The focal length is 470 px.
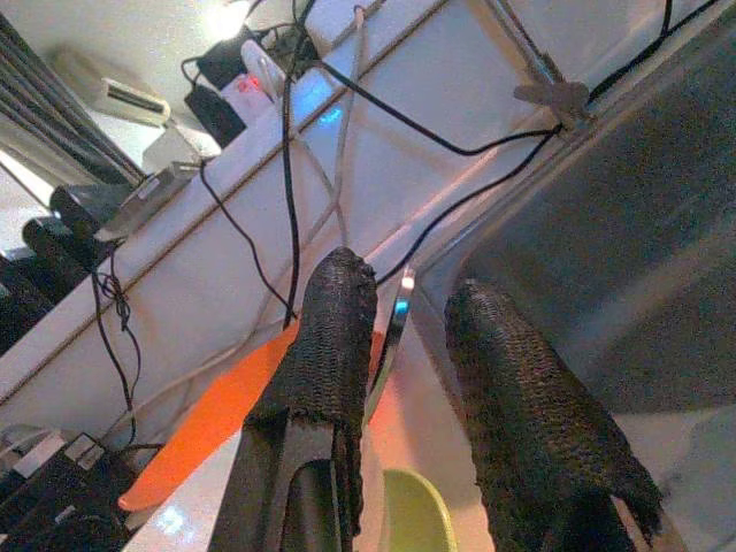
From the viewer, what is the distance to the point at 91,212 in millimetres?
572

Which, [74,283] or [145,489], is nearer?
[145,489]

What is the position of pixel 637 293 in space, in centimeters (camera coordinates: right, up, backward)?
(26.8, -1.4, -47.0)

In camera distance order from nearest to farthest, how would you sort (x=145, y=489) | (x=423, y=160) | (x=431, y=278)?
(x=145, y=489) → (x=431, y=278) → (x=423, y=160)

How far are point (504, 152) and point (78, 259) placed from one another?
54.8cm

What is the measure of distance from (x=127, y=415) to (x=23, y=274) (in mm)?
231

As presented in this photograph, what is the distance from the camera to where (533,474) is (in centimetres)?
5.8

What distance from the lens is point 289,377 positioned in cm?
6.7

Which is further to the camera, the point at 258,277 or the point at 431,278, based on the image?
the point at 258,277

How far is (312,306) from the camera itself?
0.086m

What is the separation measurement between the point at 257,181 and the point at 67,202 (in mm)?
246

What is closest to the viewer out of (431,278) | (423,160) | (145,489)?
(145,489)

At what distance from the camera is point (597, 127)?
46.5 centimetres

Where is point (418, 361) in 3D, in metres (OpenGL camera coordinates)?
(0.032, -0.058, -0.330)

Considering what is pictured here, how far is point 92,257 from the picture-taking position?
60.3 cm

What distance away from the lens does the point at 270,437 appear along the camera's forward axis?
62 millimetres

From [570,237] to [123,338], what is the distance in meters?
0.528

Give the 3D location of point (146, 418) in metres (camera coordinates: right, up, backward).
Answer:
(-0.289, -0.176, -0.589)

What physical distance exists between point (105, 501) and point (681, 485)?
581 millimetres

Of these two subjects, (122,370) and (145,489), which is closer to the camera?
(145,489)

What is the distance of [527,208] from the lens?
0.464 meters

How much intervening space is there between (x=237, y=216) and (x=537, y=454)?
514 millimetres

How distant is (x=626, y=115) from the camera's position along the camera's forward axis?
45.3 centimetres
